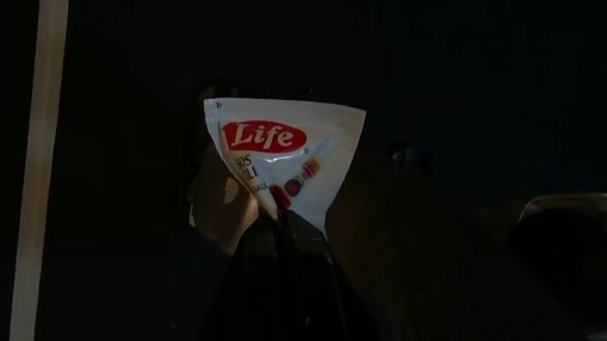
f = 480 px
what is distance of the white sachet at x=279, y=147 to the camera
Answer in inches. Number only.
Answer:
4.9
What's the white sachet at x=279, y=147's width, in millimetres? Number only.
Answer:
39
